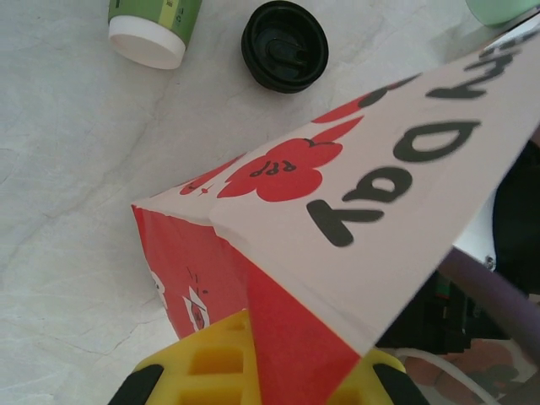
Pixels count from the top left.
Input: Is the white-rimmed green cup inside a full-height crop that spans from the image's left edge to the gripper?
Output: yes
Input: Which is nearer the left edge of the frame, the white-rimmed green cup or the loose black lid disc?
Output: the white-rimmed green cup
